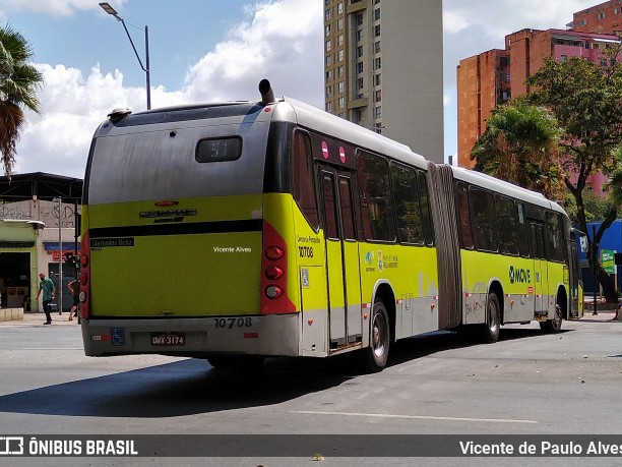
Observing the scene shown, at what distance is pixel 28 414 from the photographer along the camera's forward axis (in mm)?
9524

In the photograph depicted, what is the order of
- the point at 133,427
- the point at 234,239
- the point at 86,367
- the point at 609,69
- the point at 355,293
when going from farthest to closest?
the point at 609,69, the point at 86,367, the point at 355,293, the point at 234,239, the point at 133,427

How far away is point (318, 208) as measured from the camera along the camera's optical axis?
11.0 m

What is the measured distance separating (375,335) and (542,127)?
93.1 feet

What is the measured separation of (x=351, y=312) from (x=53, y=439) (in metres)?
4.77

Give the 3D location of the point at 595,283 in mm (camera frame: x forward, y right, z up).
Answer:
(38434, 12155, -2131)

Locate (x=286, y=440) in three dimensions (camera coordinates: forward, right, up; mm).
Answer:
(7968, -221, -1832)

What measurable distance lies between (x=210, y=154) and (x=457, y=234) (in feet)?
26.5

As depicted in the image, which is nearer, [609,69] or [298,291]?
[298,291]

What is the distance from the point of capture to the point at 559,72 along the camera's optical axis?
4287 centimetres

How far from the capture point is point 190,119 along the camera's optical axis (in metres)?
10.7

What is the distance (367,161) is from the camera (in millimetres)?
12924

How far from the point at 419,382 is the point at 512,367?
7.96 ft

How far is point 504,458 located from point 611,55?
133ft

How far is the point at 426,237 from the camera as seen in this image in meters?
15.6

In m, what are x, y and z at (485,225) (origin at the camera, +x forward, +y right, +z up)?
(19.10, 3.71, 0.17)

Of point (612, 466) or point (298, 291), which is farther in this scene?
point (298, 291)

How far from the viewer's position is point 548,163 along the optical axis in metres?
40.8

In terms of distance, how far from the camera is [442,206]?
16.7 m

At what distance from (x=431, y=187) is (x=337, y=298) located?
5243 mm

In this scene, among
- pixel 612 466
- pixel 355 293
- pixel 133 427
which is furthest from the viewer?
pixel 355 293

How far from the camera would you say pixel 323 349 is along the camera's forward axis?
35.9 ft

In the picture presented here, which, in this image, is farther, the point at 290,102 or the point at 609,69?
the point at 609,69
